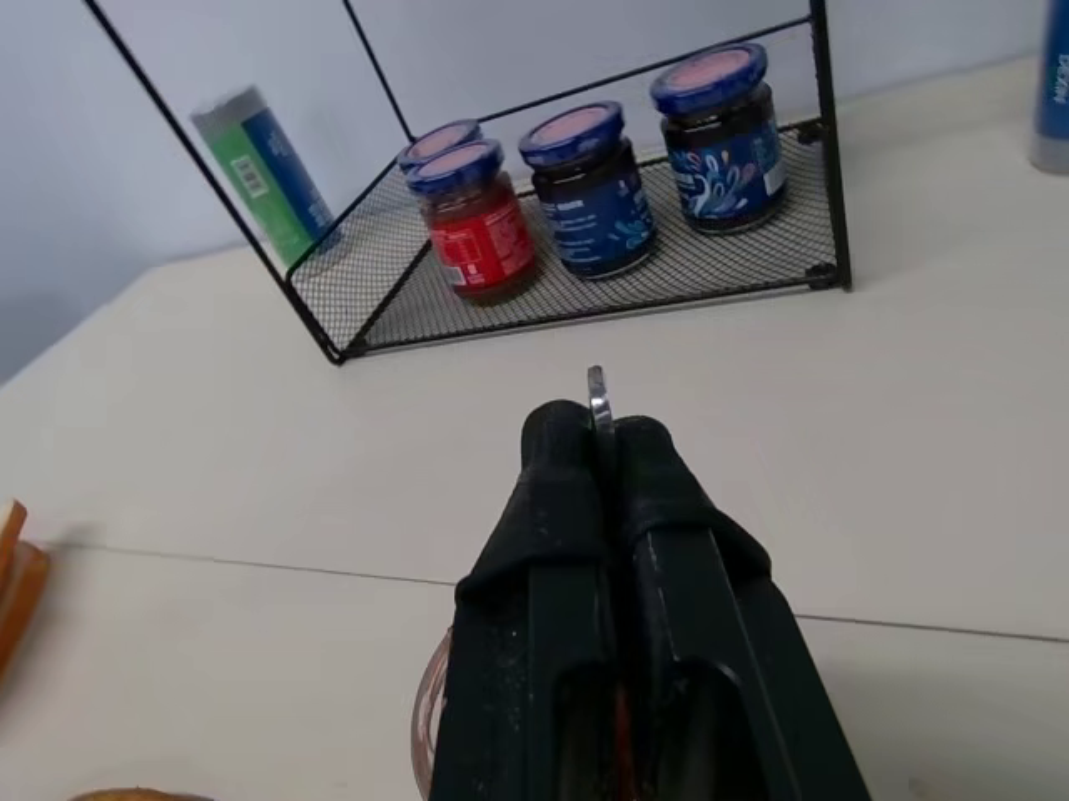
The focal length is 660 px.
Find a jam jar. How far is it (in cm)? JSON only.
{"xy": [714, 99], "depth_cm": 31.3}
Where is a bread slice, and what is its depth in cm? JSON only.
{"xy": [27, 571], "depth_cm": 33.8}
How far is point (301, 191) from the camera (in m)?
0.52
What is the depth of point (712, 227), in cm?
35.8
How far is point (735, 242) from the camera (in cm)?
34.9
